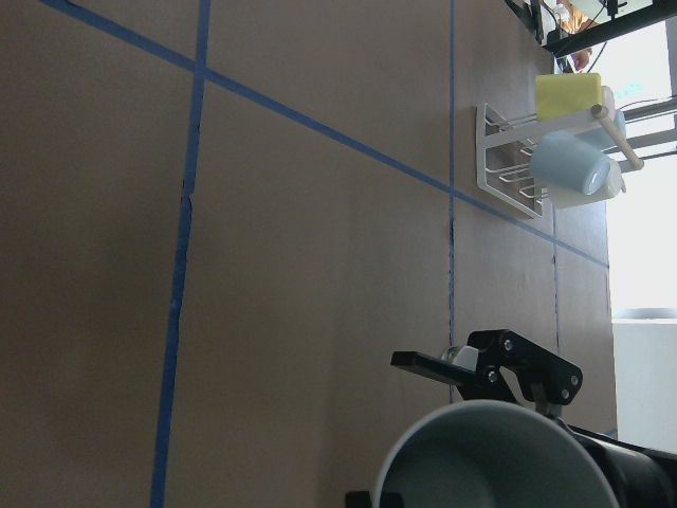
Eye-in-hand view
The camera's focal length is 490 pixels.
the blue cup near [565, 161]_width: 2.6 inches
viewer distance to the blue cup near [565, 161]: 26.7 inches
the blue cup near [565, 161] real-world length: 4.1 inches
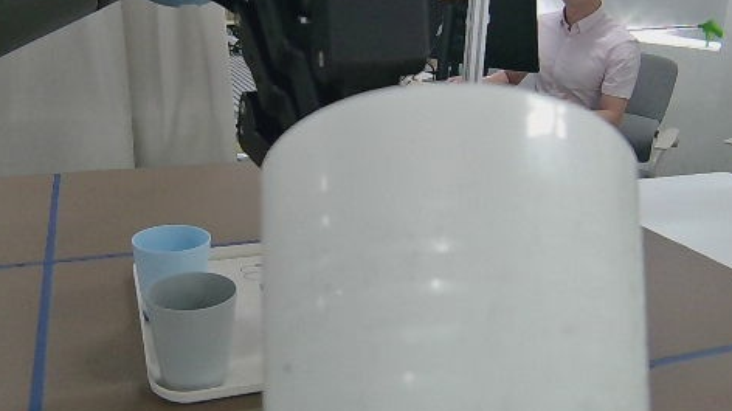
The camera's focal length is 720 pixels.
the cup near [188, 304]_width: 2.6 inches
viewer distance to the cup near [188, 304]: 25.1 inches
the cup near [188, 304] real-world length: 3.9 inches
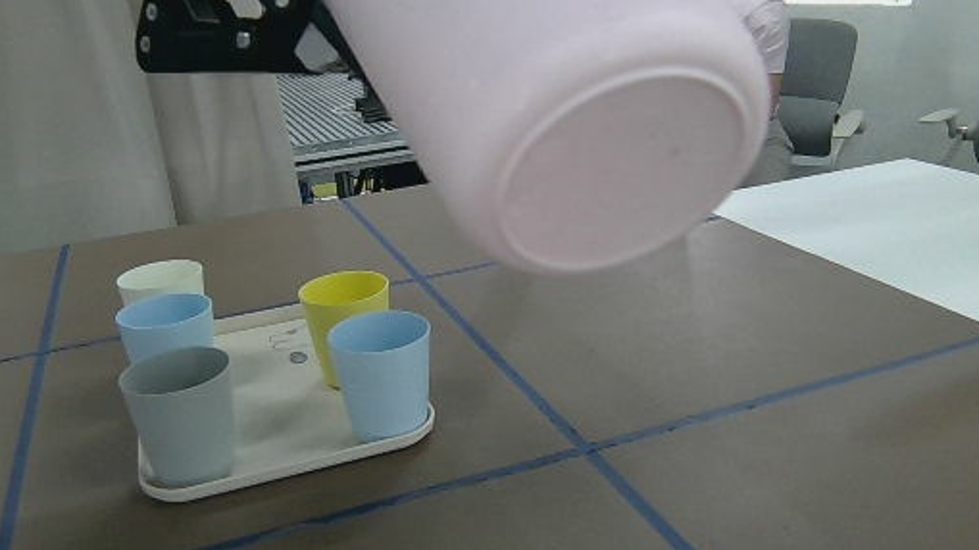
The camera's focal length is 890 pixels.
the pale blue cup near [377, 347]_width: 2.6 inches
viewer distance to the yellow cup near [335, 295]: 30.7 inches
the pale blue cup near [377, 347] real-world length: 3.8 inches
